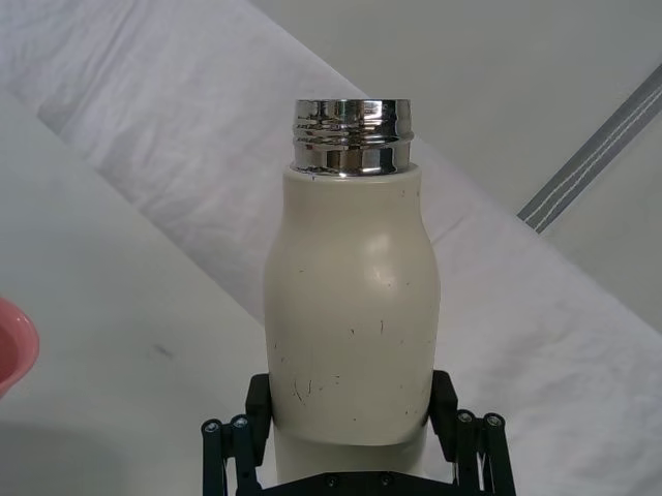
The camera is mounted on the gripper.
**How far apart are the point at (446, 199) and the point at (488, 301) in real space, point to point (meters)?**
0.141

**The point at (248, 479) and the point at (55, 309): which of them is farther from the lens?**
point at (55, 309)

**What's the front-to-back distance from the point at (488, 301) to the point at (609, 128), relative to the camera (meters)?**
0.160

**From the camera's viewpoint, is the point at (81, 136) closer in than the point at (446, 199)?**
No

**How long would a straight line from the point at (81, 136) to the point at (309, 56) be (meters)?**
0.377

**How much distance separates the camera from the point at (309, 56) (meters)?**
0.545

